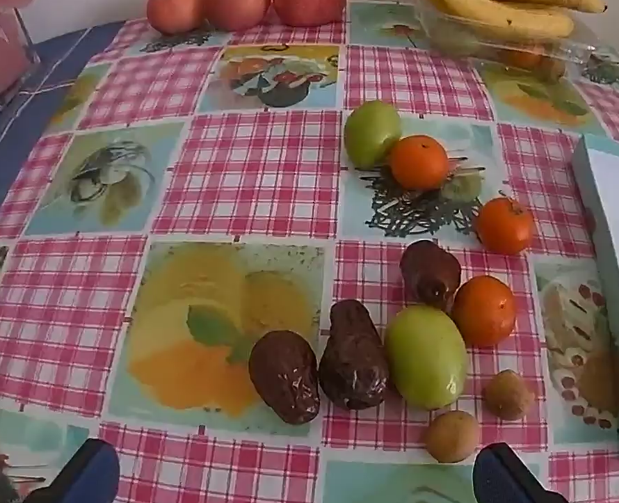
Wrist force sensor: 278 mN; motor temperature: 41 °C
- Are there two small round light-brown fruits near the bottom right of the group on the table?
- Yes, there are two.
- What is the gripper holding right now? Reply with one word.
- Nothing
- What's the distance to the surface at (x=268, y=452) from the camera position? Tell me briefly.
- 0.19 m or so.
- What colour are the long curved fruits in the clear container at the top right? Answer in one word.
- Yellow
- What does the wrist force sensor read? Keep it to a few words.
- 278 mN
